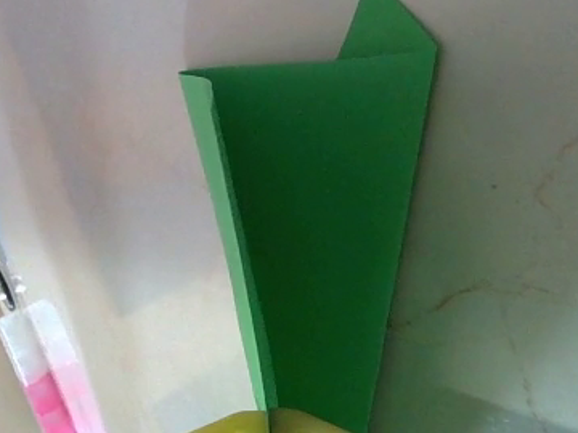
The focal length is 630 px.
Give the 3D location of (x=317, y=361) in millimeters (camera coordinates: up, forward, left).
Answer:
(-26, 111, -5)

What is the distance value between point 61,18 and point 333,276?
155 millimetres

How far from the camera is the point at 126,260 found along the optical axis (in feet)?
0.83

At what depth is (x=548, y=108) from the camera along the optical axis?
83 millimetres

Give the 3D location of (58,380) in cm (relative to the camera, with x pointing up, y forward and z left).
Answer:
(-14.3, 53.8, 20.0)

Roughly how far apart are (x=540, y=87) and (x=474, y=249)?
3.0 cm

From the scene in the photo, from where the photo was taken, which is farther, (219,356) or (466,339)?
(219,356)

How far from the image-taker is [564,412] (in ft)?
0.33

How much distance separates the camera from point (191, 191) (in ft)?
0.59

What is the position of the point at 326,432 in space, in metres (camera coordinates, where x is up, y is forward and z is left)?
(-0.028, 0.082, -0.005)

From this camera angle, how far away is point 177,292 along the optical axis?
220 mm

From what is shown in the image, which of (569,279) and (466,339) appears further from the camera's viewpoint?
(466,339)

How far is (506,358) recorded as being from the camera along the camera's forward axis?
0.11 metres

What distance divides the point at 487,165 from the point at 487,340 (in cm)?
3.2

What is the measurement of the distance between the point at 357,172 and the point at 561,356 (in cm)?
4.2

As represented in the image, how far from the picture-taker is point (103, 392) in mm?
396

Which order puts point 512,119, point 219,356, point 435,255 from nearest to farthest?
point 512,119 < point 435,255 < point 219,356

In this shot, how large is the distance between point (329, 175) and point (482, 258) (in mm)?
29

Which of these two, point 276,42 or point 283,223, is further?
point 276,42

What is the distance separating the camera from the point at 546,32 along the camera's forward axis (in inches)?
3.13

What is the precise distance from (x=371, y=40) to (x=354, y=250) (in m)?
0.03

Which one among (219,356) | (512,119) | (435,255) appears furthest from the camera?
(219,356)

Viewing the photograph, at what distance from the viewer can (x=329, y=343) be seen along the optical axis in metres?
0.11
